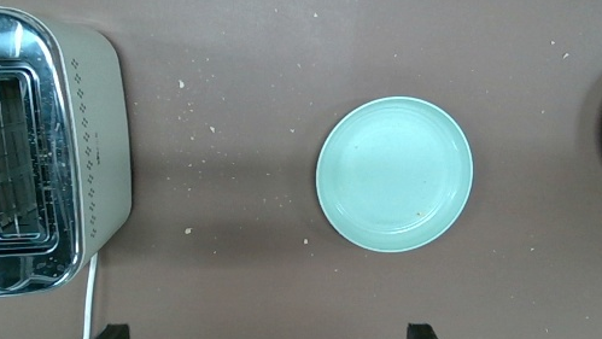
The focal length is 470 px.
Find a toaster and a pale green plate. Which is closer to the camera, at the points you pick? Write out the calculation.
Toaster: at (36, 82), depth ≈ 38.0 cm
Pale green plate: at (396, 161), depth ≈ 59.8 cm
Compare the depths: 38.0 < 59.8
Closer to the camera: toaster
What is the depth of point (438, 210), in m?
0.609
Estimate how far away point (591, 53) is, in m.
0.592
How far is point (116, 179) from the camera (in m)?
0.508
